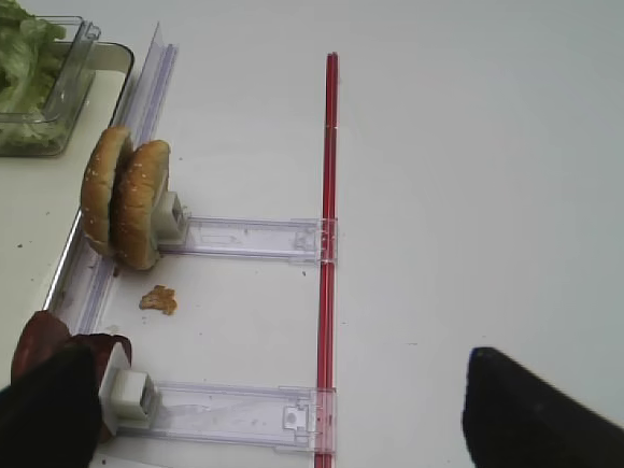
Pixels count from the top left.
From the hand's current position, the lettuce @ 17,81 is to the left.
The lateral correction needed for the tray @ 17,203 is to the left.
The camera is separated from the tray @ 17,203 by 423 mm.
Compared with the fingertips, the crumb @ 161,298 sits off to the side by 84 mm to the left.
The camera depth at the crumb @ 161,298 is 373 mm.
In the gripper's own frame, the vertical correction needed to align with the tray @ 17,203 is 53 mm down.
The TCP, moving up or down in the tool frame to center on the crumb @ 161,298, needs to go 100 mm down.
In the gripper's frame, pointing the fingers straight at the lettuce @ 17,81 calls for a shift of 223 mm to the left and 35 mm up.
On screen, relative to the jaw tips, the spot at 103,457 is lower.
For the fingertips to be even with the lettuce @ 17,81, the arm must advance 371 mm.
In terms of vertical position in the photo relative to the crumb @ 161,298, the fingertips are further down.
